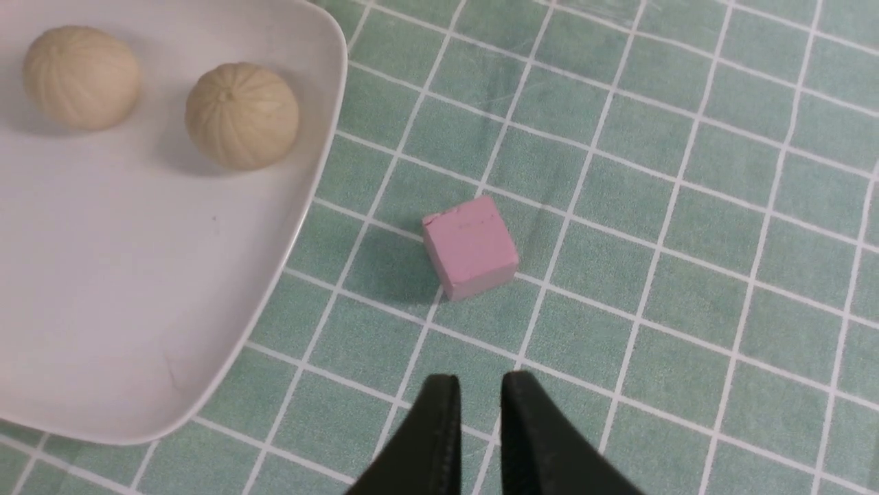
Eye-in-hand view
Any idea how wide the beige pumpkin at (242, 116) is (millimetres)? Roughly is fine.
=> Approx. 54 mm
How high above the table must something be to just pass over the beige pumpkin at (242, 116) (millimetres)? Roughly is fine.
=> Approx. 53 mm
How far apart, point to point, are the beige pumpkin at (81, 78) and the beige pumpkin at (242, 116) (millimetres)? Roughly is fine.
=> Approx. 81 mm
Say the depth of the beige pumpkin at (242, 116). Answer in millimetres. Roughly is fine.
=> Approx. 294 mm
